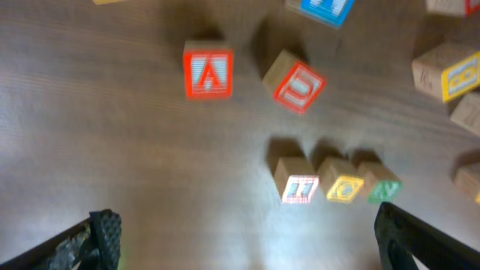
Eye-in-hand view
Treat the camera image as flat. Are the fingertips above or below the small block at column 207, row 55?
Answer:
below
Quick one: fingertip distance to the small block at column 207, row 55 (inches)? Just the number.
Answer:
3.9
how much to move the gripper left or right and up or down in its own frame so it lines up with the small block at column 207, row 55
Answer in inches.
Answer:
left by 0.8, up by 2.0
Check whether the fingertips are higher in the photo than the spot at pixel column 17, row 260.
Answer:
yes
